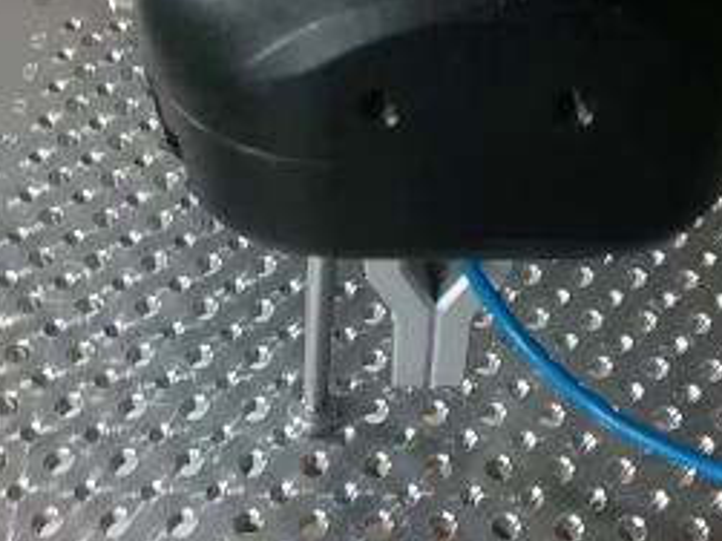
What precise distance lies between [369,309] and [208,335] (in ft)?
0.192

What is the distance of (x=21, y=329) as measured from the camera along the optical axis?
0.301 meters

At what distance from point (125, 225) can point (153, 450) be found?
0.306ft

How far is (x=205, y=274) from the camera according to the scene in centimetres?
31.9

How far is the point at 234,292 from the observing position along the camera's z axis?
31.7cm

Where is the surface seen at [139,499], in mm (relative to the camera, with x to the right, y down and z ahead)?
(-69, 71, 268)

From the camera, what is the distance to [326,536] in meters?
0.264

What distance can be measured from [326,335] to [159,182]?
132mm

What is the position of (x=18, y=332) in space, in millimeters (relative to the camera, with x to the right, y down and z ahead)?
(-117, 21, 300)

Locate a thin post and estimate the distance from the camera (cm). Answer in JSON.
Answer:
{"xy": [317, 343], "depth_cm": 25.0}

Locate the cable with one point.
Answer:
(668, 453)

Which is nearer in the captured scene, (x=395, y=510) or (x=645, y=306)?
(x=395, y=510)

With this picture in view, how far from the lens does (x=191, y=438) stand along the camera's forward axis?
281 millimetres

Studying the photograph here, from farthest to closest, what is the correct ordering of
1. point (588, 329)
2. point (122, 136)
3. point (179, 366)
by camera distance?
point (122, 136) > point (588, 329) > point (179, 366)

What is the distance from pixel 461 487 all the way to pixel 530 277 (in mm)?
91

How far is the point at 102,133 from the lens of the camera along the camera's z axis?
0.358 metres

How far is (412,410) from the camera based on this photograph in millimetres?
293

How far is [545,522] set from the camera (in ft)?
0.891

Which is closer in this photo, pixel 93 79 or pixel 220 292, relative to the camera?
pixel 220 292
